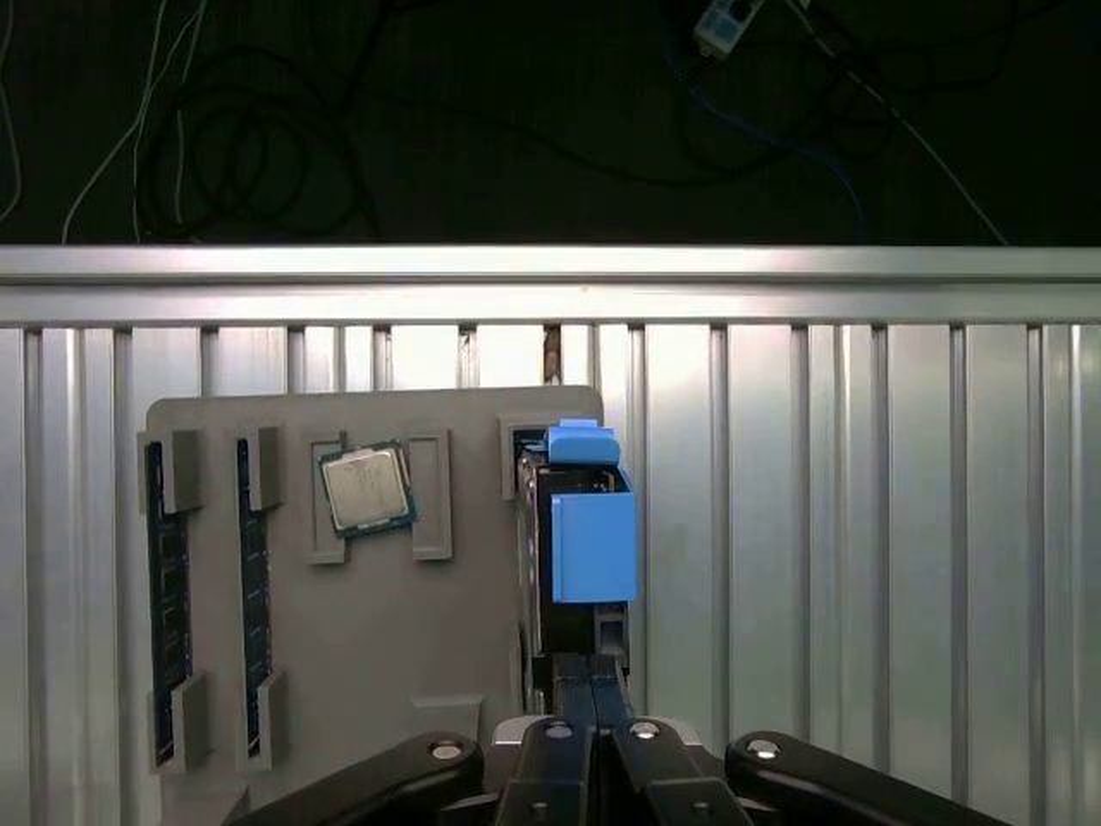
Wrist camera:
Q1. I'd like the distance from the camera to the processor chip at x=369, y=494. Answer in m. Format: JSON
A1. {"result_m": 0.296}

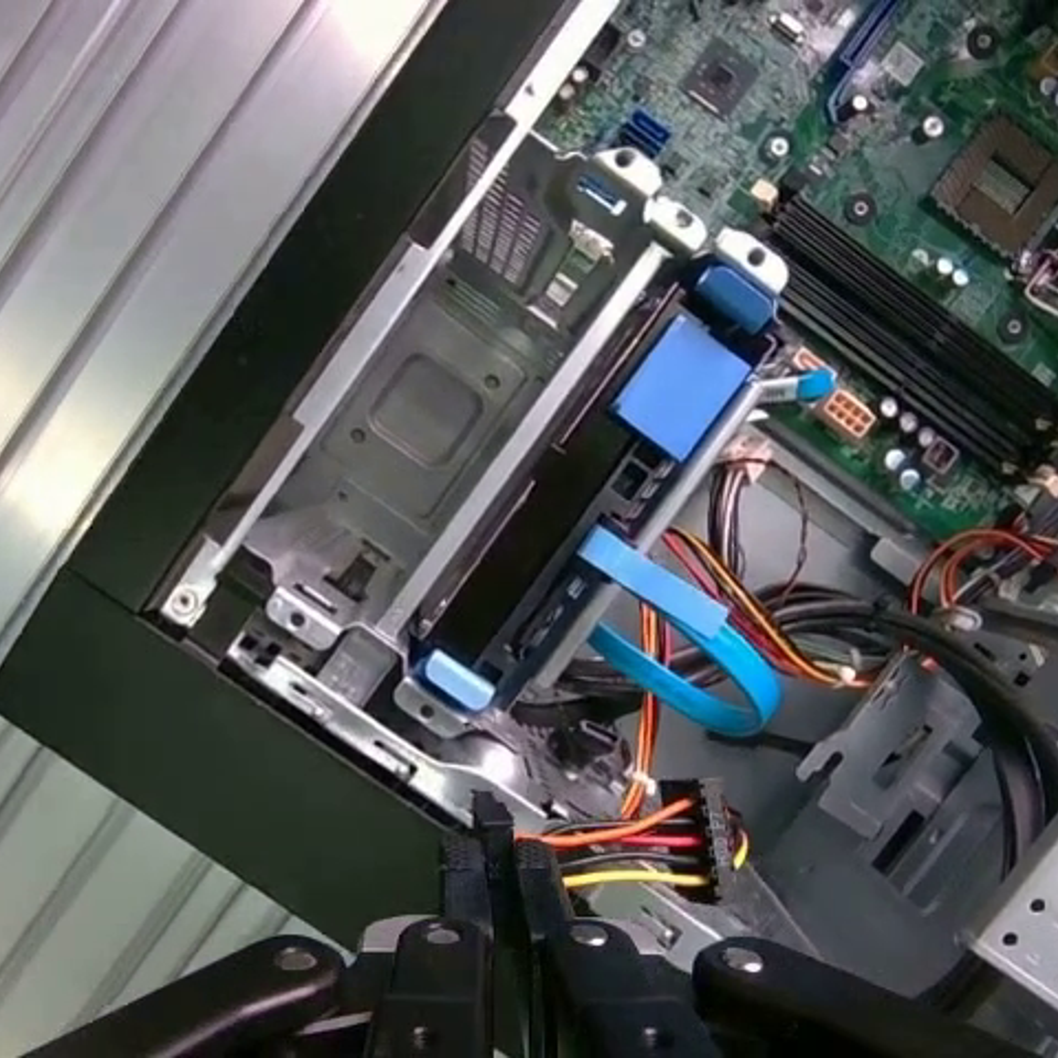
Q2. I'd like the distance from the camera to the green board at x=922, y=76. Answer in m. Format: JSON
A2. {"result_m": 0.322}

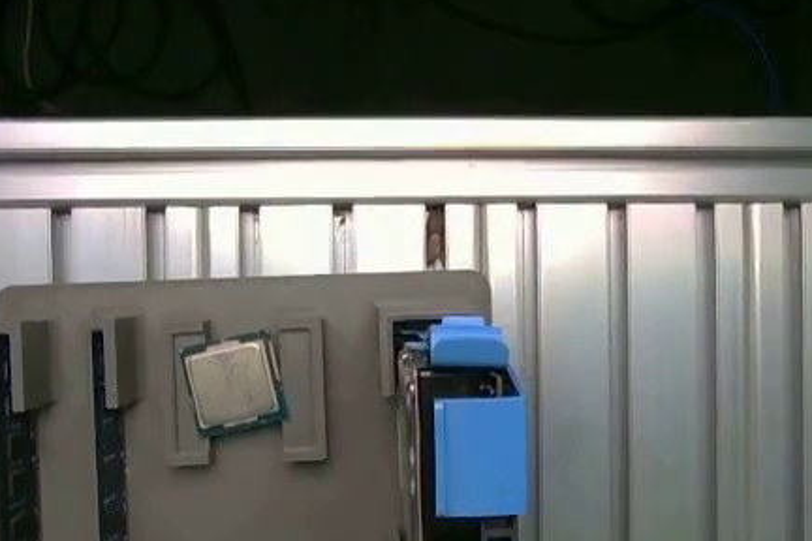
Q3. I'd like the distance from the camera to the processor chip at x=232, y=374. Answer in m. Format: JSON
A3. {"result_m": 0.296}

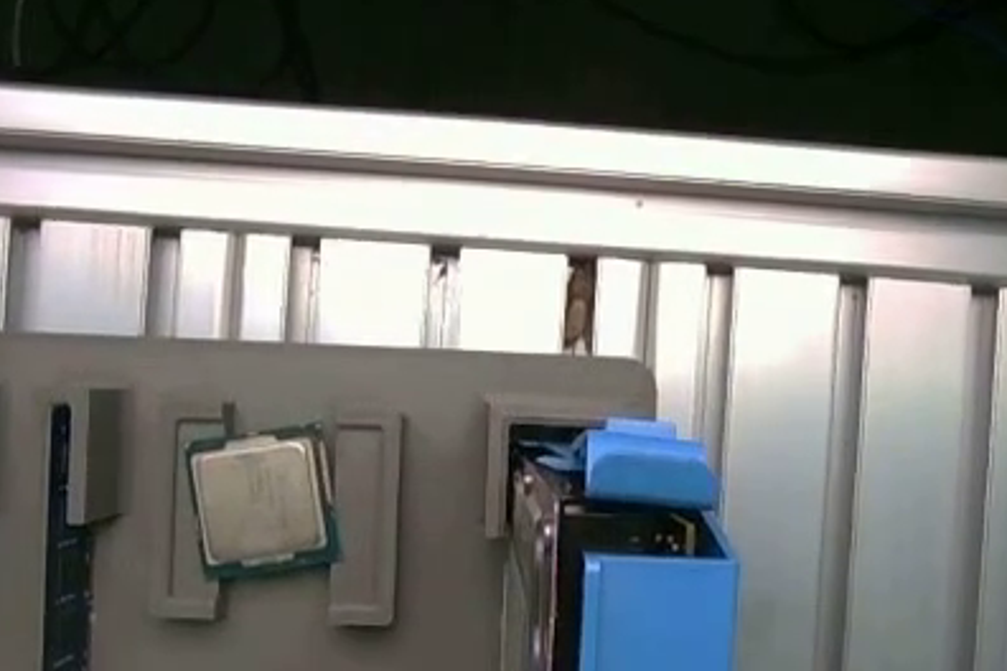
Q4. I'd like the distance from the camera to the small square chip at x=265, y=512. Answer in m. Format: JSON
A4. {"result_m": 0.265}

